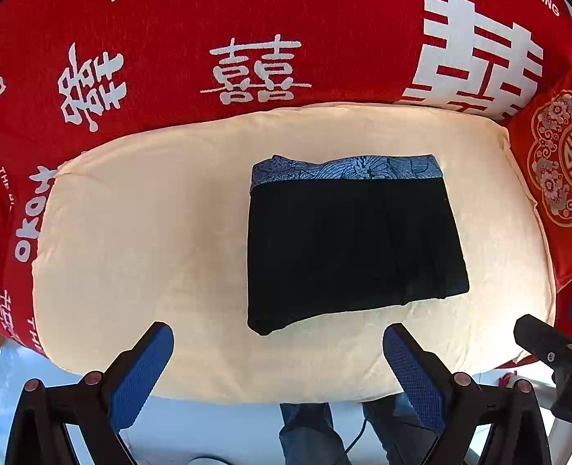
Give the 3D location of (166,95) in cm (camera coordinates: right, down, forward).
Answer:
(-22.1, -26.5, 39.4)

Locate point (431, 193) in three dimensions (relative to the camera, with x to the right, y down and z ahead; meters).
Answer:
(0.196, -0.055, 0.300)

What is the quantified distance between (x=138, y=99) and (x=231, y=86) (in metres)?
0.184

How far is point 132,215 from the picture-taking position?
0.409 meters

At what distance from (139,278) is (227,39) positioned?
0.424 m

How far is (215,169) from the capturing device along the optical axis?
430 millimetres

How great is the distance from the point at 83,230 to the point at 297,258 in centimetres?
44.8

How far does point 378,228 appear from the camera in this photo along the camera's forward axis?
29.4 centimetres

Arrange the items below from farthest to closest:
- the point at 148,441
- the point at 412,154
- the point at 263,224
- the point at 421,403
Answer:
the point at 148,441, the point at 412,154, the point at 263,224, the point at 421,403

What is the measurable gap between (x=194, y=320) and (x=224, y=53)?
1.426 feet

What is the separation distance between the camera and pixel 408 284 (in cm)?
26.7

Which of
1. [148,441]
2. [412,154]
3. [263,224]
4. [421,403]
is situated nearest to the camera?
[421,403]

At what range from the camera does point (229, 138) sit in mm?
459

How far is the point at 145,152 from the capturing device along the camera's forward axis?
45.3 cm

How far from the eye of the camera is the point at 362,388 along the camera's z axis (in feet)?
1.043

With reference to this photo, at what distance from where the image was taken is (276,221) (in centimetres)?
30.1

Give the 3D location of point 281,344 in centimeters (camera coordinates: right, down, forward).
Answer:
(-0.5, 15.7, 33.3)

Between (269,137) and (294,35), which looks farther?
(269,137)

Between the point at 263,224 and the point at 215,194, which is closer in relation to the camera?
the point at 263,224

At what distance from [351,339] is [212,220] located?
0.279m

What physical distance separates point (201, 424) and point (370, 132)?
1.010m

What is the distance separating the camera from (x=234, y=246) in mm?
382

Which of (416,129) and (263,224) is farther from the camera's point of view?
(416,129)
